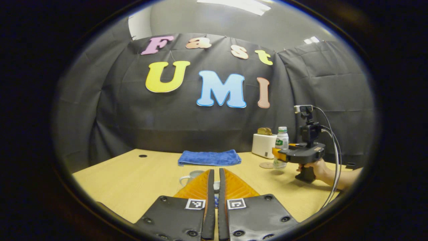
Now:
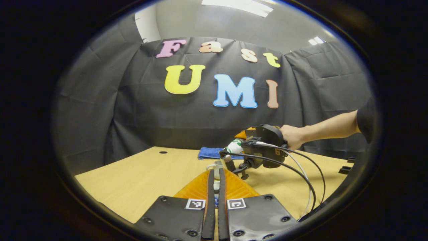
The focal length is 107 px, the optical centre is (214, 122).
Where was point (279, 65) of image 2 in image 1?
[271, 63]
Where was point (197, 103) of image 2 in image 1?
[179, 102]
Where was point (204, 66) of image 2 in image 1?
[188, 62]
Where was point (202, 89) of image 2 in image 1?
[186, 87]
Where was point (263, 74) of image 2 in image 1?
[254, 71]
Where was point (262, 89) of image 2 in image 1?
[252, 88]
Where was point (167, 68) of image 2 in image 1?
[150, 65]
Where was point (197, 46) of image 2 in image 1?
[184, 42]
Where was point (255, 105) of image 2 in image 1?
[244, 105]
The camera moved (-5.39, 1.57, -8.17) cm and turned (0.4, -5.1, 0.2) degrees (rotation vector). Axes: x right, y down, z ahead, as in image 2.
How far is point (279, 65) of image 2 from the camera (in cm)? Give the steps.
Same point in image 1: (271, 63)
Lens distortion: too large to triangulate
Depth ≈ 94.3 cm
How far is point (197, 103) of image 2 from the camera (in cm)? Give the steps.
Same point in image 1: (179, 102)
Lens distortion: small
Without the rotation = (179, 102) rotated by (-0.4, 5.1, -0.2) degrees = (189, 103)
Parallax in x = 189 − 197 = -8 px, too small to triangulate
Depth ≈ 83.6 cm
